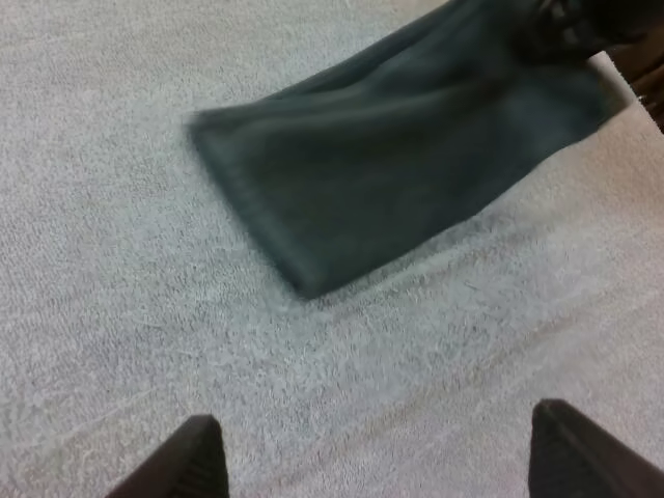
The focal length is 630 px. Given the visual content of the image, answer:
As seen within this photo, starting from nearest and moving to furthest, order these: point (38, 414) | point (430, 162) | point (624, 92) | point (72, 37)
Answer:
point (38, 414), point (72, 37), point (430, 162), point (624, 92)

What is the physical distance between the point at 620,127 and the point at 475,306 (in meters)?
0.24

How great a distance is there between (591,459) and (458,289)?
32.6 cm

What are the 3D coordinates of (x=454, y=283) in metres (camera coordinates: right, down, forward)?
(0.069, 0.015, 0.403)

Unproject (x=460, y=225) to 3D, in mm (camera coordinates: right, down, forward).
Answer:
(76, -23, 422)

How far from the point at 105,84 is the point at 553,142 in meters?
0.32

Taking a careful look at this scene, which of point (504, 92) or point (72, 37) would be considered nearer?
point (72, 37)

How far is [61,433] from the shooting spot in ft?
0.95

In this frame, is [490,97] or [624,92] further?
[624,92]

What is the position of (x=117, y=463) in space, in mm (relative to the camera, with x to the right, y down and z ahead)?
(-105, 93, 293)

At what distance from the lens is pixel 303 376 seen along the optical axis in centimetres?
34.2

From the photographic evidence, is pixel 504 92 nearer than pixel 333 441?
No

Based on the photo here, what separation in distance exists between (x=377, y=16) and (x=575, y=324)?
260 mm

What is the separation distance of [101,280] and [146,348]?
0.135 feet

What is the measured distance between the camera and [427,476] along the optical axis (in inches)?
13.78

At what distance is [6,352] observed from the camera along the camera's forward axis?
0.29 metres

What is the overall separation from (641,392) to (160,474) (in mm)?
418

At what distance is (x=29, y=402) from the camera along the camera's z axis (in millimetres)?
288

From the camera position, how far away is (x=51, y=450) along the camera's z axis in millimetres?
285

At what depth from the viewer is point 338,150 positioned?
399 millimetres

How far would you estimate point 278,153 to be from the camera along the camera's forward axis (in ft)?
1.26

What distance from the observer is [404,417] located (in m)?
0.36

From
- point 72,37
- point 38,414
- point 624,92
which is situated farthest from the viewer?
point 624,92
